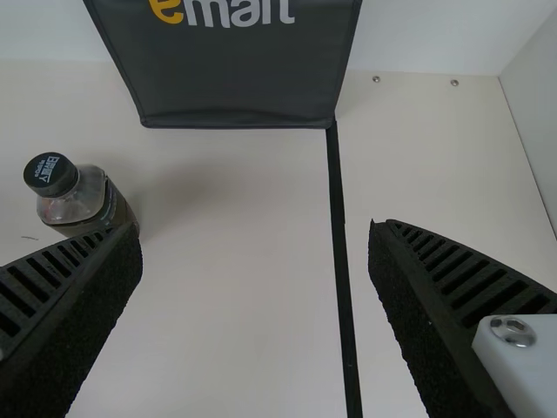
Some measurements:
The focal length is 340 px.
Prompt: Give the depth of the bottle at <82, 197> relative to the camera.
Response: Looks like 329 millimetres.

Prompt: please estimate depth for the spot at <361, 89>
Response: It's 581 millimetres away.

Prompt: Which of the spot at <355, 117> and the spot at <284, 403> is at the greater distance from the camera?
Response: It's the spot at <355, 117>.

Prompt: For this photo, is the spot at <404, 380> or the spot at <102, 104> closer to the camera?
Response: The spot at <404, 380>, it seems.

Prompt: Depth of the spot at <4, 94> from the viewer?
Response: Roughly 541 millimetres.

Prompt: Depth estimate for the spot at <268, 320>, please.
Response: The camera is 413 millimetres from the spot at <268, 320>.

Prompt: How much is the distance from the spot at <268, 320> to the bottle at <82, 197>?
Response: Best guess: 245 millimetres.

